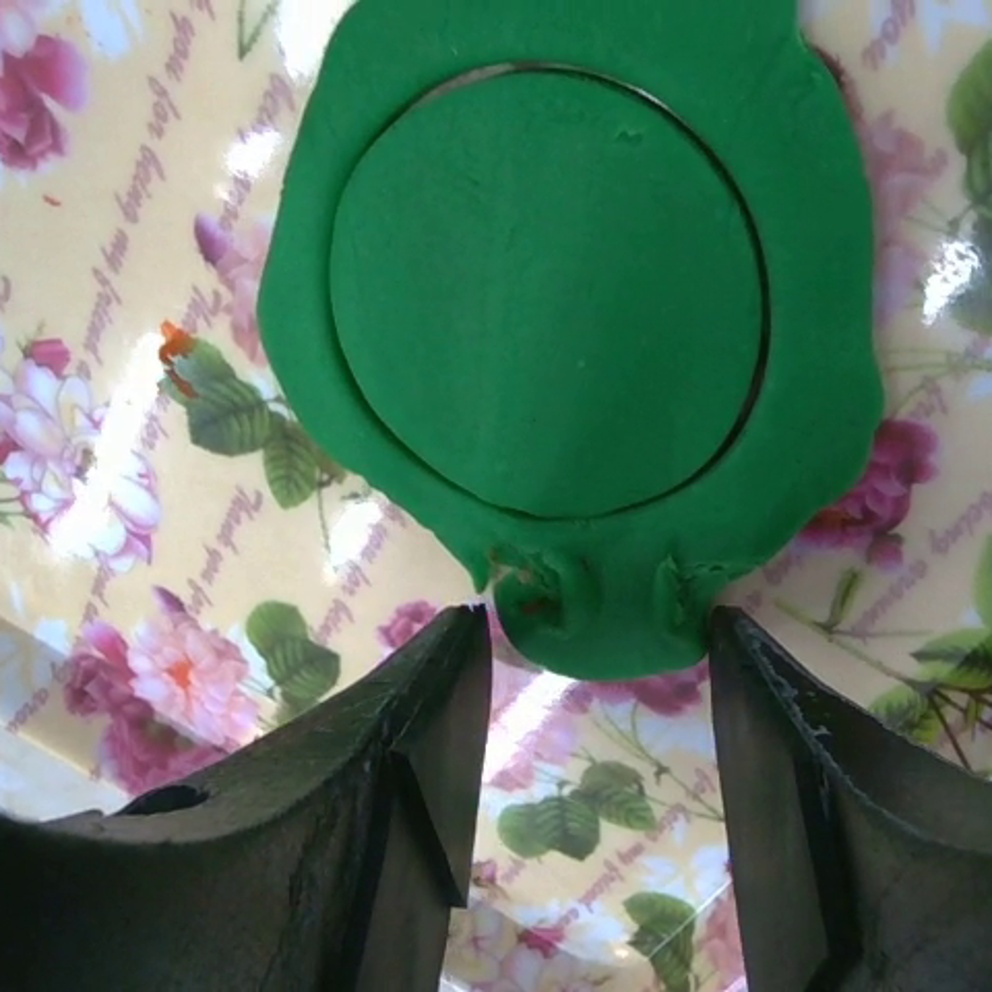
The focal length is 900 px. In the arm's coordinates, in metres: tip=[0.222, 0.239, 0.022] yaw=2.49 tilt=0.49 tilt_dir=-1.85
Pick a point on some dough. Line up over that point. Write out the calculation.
Dough: at (840, 249)
Where the gripper would land: (594, 625)
Error right in the picture ~ 0.033 m
Error up in the picture ~ 0.062 m
Picture right, in the arm's axes = (cos(yaw), sin(yaw)) = (cos(2.49), sin(2.49)) = (-0.795, 0.606)
Picture up, in the arm's axes = (-sin(yaw), cos(yaw)) = (-0.606, -0.795)
Move = error right * picture right + error up * picture up = 0.033 * (-0.795, 0.606) + 0.062 * (-0.606, -0.795) = (-0.064, -0.029) m
Goal = tip + move = (0.222, 0.239) + (-0.064, -0.029) = (0.158, 0.210) m
Distance to move = sqrt((-0.064)**2 + (-0.029)**2) = 0.070 m
Already lined up (within 0.02 m)? 0.070 >= 0.02, so no
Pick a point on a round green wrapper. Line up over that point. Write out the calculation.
Round green wrapper: at (548, 290)
Where the gripper would land: (594, 625)
Error right in the picture ~ -0.007 m
Error up in the picture ~ 0.055 m
Picture right, in the arm's axes = (cos(yaw), sin(yaw)) = (cos(2.49), sin(2.49)) = (-0.795, 0.606)
Picture up, in the arm's axes = (-sin(yaw), cos(yaw)) = (-0.606, -0.795)
Move = error right * picture right + error up * picture up = -0.007 * (-0.795, 0.606) + 0.055 * (-0.606, -0.795) = (-0.028, -0.048) m
Goal = tip + move = (0.222, 0.239) + (-0.028, -0.048) = (0.194, 0.191) m
Distance to move = sqrt((-0.028)**2 + (-0.048)**2) = 0.056 m
Already lined up (within 0.02 m)? 0.056 >= 0.02, so no
